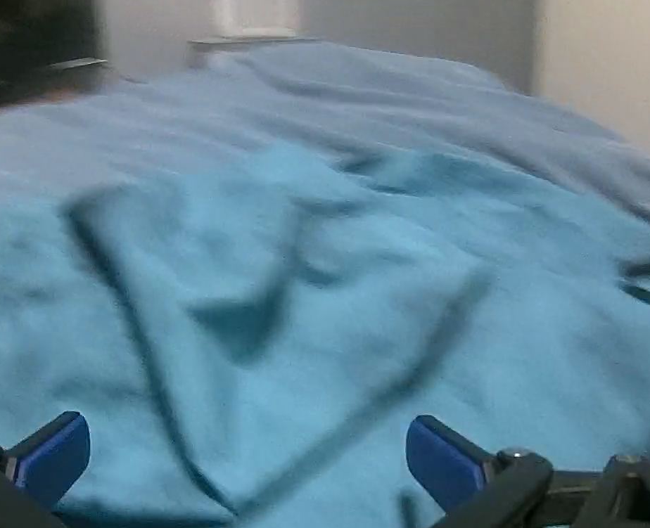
> Guess how far the point at [233, 36] is from the lens. I need it in centimeters.
188
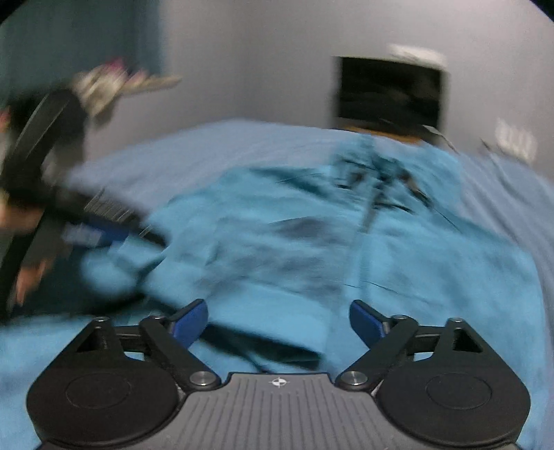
> Guess how far the point at [309, 45] is from the lens. I need it in centimeters.
171
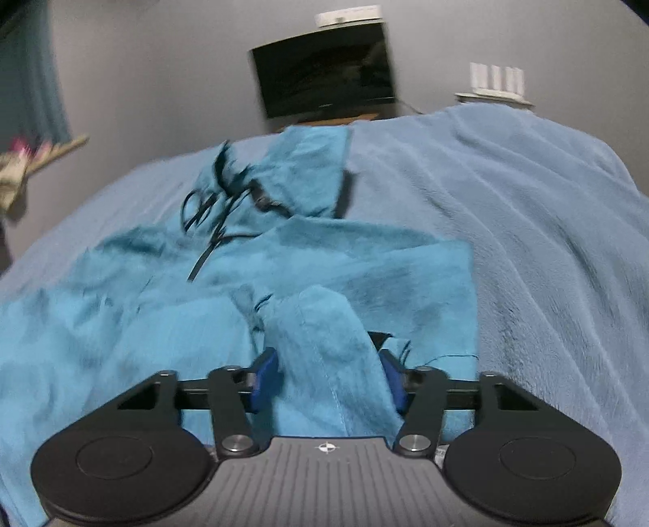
> Guess how far the point at [260, 43] is from the lens. I need it in centimeters.
149
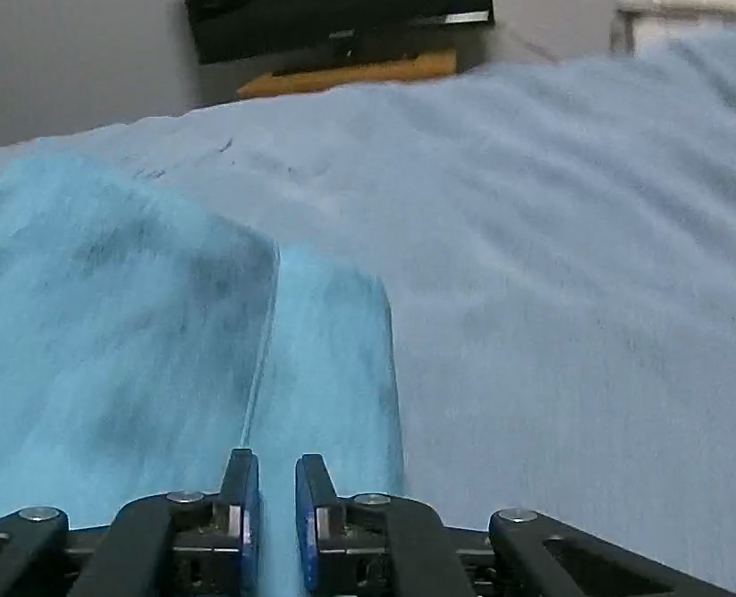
> Guess how far the point at [79, 6] is from the lens. I need it in centimeters.
185
